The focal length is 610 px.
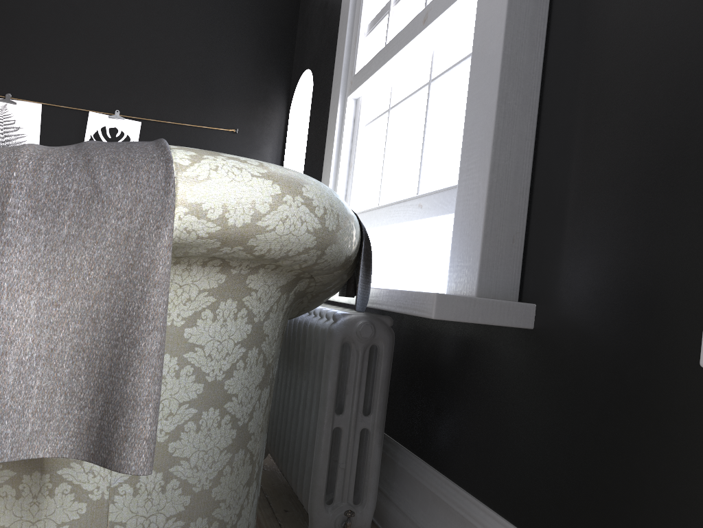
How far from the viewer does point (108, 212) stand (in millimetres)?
969

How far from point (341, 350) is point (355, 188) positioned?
1.29 m

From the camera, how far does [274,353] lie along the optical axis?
1.55 metres

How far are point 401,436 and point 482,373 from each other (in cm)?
63

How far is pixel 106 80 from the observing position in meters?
4.96

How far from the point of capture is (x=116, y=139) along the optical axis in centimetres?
498

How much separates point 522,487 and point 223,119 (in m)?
4.42

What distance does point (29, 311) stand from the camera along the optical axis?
0.93 m

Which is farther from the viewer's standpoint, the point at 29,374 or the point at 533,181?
the point at 533,181

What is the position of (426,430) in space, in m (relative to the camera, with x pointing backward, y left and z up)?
(-2.14, -0.26, -0.54)

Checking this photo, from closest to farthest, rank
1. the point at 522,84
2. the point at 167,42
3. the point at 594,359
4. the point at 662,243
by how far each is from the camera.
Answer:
the point at 662,243 → the point at 594,359 → the point at 522,84 → the point at 167,42

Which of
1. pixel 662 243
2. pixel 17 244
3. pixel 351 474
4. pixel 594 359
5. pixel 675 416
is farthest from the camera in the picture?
pixel 351 474

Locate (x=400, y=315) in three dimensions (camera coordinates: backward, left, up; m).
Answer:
(-2.48, -0.20, -0.16)

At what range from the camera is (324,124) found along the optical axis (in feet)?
13.4

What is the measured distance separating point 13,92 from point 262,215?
15.1 feet

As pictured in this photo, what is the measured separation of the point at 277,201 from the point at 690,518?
3.11 ft

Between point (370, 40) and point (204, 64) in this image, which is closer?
point (370, 40)

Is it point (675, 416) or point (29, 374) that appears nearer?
point (29, 374)

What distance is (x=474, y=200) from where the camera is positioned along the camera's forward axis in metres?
1.72

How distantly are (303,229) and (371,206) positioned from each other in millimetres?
1720

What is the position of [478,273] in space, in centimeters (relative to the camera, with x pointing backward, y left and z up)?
(-165, -35, 1)

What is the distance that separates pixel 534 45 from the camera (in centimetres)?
169

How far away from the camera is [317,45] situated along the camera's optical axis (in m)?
4.57
